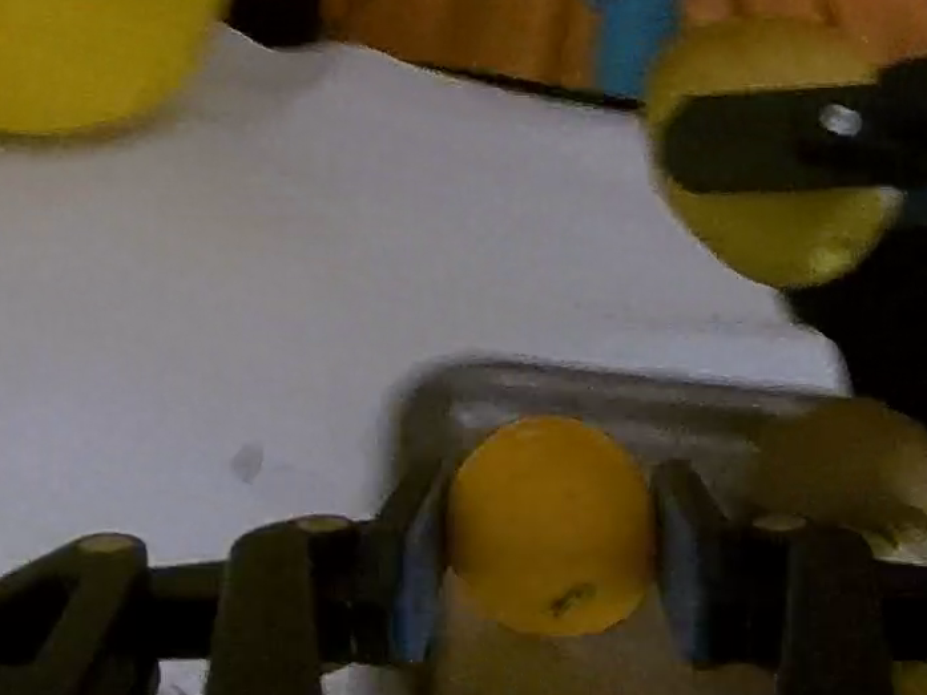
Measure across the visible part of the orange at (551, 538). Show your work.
Actual span: about 3.1 cm
Edge pixels: (551, 417), (551, 635)
Span in pixels = 635 - 417 = 218 px
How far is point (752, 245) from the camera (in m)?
0.198
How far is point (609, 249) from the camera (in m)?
0.468
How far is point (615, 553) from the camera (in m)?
0.127
